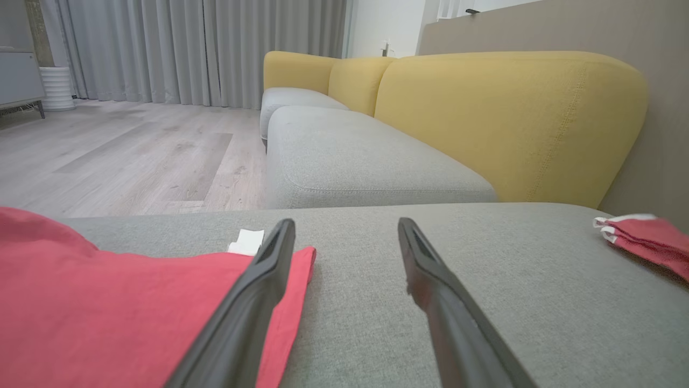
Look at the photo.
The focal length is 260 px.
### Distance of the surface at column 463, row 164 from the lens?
79.2 cm from the camera.

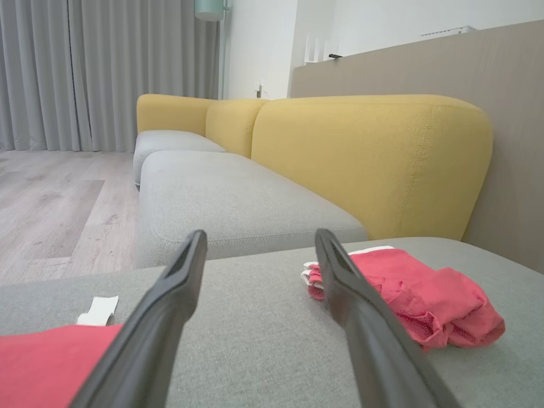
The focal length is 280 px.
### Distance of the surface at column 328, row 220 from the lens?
71.1 cm from the camera.

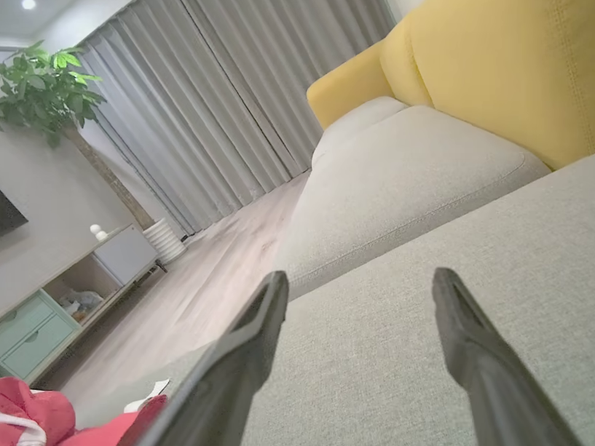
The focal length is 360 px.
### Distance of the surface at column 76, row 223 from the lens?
309.7 cm from the camera.

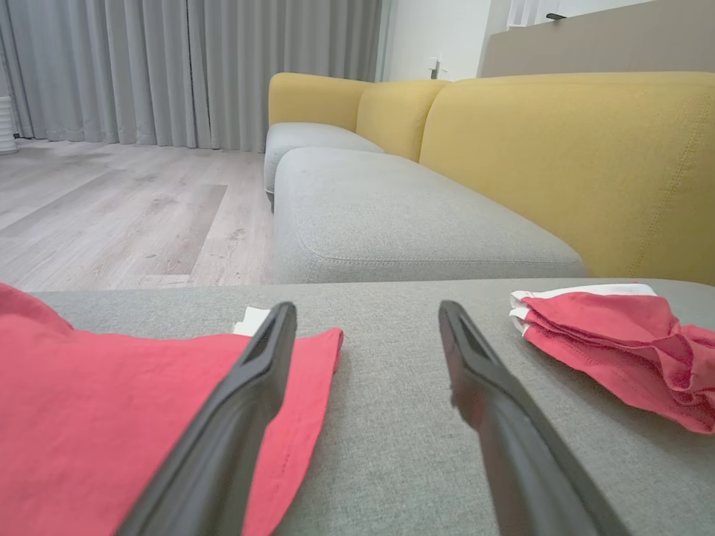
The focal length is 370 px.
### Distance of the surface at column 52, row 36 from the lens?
274.5 cm from the camera.

